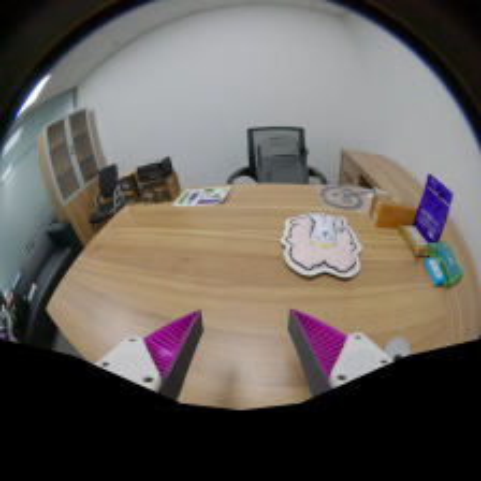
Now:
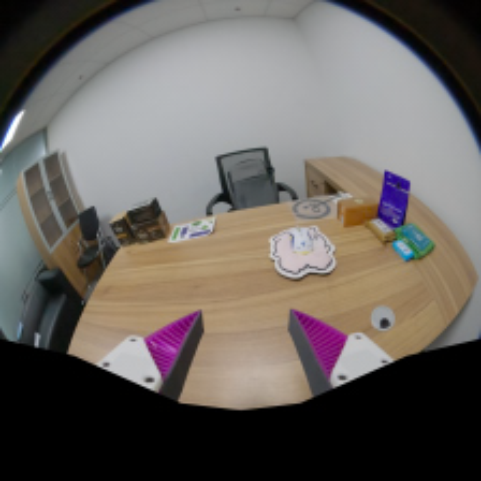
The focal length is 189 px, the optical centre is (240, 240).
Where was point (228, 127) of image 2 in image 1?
[266, 102]
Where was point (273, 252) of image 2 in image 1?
[287, 237]
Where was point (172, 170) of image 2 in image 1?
[201, 137]
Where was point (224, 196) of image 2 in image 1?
[250, 170]
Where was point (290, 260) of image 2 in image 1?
[305, 252]
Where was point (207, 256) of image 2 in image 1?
[208, 227]
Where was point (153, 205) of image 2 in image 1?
[163, 163]
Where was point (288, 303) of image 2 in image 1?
[291, 305]
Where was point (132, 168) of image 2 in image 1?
[159, 130]
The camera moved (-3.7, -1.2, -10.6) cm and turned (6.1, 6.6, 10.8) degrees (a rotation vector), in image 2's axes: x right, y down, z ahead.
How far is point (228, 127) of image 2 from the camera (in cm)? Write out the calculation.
In image 1: (266, 102)
Lens distortion: too large to triangulate
Depth ≈ 154.1 cm
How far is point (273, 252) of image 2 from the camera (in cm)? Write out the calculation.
In image 1: (287, 237)
Lens distortion: small
Without the rotation = (287, 237) rotated by (-6.1, -6.6, -10.8) degrees = (265, 250)
Disparity in x = 265 - 273 = -8 px, too small to triangulate
Depth ≈ 55.2 cm
